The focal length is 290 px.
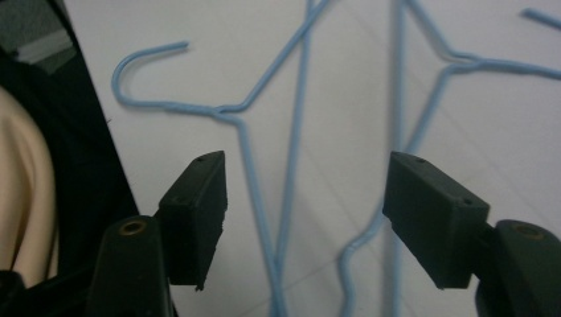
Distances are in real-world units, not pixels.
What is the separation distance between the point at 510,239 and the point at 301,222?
0.114 meters

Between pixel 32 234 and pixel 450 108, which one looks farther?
pixel 32 234

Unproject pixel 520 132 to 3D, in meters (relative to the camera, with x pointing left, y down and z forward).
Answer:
(-0.151, -0.016, 0.179)

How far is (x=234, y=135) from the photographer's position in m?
0.191

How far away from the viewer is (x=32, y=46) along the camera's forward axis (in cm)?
102.0

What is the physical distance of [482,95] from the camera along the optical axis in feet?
0.625

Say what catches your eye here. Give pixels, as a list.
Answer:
- hanger wires [291, 165]

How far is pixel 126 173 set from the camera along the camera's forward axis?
0.184m

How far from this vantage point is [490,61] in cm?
19.7

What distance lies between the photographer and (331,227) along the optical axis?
0.165 metres

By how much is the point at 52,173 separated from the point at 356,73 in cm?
26.1

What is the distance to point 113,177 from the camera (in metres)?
0.265

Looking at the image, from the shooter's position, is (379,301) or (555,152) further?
(555,152)

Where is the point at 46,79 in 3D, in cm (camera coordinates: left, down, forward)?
(26.8, -9.0, 32.8)

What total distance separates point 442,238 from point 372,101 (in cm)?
13.7

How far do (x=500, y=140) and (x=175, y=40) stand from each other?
0.783ft

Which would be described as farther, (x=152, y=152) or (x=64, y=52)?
(x=64, y=52)

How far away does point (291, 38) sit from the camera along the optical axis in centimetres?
21.7
